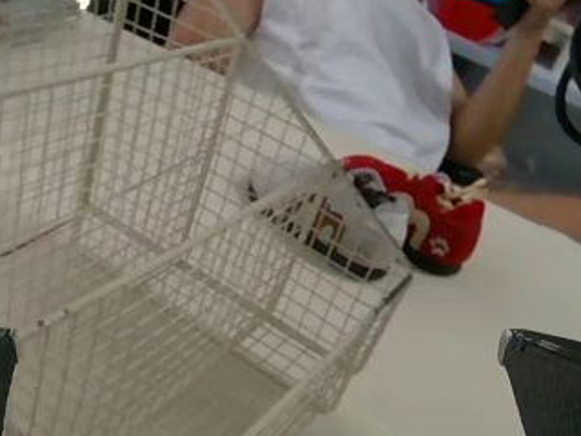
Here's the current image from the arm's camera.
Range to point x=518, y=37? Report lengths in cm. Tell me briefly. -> In camera coordinates, point x=518, y=37 has a depth of 128.0 cm.
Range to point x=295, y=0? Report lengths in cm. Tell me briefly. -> In camera coordinates, point x=295, y=0 has a depth of 114.0 cm.
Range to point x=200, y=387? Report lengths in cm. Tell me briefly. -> In camera coordinates, point x=200, y=387 has a depth of 41.5 cm.
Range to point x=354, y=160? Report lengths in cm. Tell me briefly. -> In camera coordinates, point x=354, y=160 has a depth of 70.6 cm.
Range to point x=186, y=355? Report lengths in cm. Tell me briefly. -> In camera coordinates, point x=186, y=355 has a depth of 43.6 cm.
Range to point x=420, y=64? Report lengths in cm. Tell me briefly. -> In camera coordinates, point x=420, y=64 has a depth of 130.7 cm.
